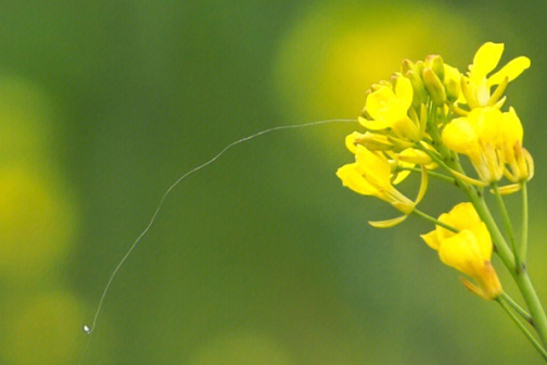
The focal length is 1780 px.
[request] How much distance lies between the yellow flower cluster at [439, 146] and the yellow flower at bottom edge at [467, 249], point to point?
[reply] 0.015 metres
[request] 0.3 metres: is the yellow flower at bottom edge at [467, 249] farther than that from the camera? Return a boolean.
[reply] false
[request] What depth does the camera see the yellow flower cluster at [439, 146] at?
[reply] 0.225 metres
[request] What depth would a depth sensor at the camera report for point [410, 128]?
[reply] 0.222 metres
